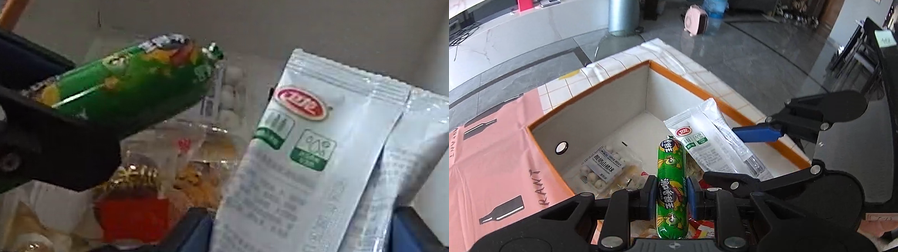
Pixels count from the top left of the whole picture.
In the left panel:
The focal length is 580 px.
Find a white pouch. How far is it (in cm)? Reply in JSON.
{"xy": [312, 182], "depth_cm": 15.2}
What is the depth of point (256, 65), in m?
0.355
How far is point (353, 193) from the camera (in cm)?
15.0
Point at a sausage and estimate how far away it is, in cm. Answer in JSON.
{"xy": [134, 82], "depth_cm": 14.7}
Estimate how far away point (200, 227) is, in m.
0.132
